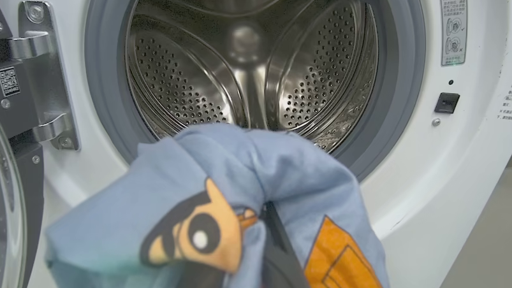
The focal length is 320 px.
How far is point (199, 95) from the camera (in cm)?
60.8
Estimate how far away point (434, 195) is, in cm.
35.8
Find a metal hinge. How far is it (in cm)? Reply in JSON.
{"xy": [36, 48], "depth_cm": 24.5}
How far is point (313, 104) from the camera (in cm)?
62.1
